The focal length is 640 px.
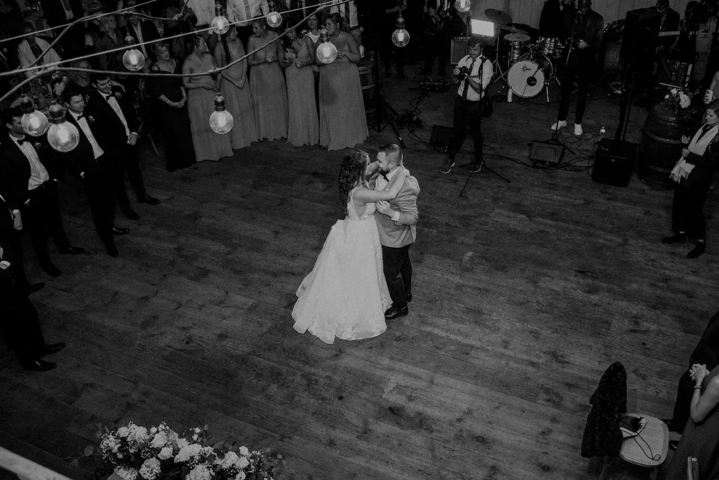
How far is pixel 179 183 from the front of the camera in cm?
800

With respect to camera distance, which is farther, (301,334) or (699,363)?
(301,334)

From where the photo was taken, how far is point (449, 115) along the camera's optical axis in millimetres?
9439

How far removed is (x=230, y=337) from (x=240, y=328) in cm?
14

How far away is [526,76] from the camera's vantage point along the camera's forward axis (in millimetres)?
9355

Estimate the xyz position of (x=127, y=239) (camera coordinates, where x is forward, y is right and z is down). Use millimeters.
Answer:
(6996, -2552, -9)

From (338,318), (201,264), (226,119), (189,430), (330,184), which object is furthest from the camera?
(330,184)

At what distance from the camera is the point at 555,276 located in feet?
20.1

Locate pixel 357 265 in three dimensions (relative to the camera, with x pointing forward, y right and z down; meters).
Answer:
(5.29, -0.02, 0.21)

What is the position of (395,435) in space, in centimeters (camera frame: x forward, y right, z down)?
(464, 26, 141)

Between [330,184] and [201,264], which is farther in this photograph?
[330,184]

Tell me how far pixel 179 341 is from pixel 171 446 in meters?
2.48

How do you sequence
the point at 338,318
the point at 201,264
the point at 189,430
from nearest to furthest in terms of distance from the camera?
the point at 189,430 → the point at 338,318 → the point at 201,264

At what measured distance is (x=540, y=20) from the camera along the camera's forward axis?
35.2 ft

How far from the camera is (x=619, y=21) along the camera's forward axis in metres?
10.2

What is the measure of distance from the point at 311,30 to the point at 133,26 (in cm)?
291

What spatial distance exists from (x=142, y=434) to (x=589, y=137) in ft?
23.6

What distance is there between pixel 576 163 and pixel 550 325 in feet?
10.5

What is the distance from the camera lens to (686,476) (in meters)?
3.77

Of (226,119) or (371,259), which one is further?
(371,259)

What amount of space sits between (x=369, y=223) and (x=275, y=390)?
1.53 m

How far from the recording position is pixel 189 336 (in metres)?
5.62

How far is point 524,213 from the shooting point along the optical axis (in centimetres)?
710
